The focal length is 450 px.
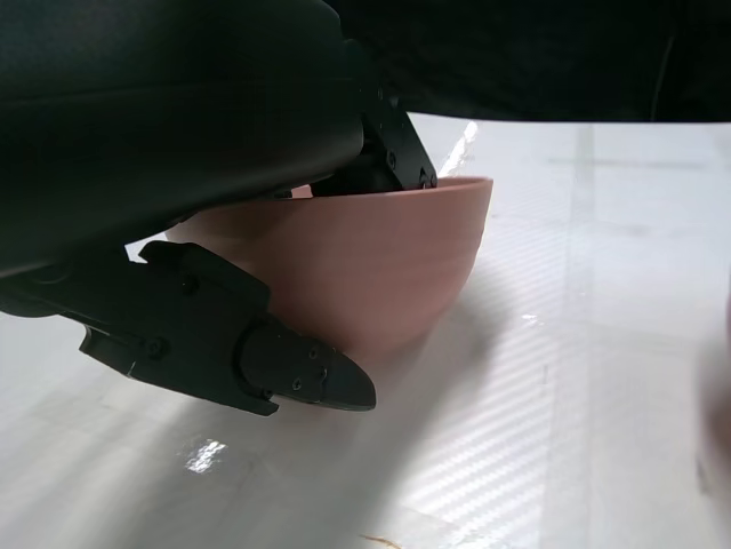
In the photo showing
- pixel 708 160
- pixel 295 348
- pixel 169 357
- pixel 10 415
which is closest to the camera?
pixel 169 357

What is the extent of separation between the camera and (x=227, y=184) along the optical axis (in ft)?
0.22

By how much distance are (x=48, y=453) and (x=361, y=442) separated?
112 mm

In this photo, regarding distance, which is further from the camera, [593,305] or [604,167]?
[604,167]

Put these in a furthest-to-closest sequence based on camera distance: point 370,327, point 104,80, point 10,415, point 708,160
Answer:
point 708,160
point 10,415
point 370,327
point 104,80

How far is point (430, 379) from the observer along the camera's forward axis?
0.563 feet

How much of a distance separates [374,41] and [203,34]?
29.70 inches

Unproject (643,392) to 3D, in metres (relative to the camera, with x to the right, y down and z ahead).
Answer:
(0.093, 0.041, 0.154)

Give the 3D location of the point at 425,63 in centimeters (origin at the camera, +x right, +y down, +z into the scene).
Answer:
(8.6, -33.8, 72.1)

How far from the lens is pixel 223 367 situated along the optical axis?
0.315 feet

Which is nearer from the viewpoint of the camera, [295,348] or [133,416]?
[295,348]

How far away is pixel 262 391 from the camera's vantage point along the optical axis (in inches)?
4.24

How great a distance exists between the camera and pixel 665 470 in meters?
0.13

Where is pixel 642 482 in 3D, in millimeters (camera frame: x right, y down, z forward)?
(78, 60, 130)

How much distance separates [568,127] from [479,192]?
28.5 centimetres

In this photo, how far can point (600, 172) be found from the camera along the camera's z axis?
0.979 ft

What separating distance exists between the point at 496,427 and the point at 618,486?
0.124ft

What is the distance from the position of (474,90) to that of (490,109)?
39mm

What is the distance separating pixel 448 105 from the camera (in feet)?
2.45

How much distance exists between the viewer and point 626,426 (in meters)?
0.14

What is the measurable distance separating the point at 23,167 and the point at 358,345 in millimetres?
100

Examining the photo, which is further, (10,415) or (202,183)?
(10,415)

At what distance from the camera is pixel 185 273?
0.09 m
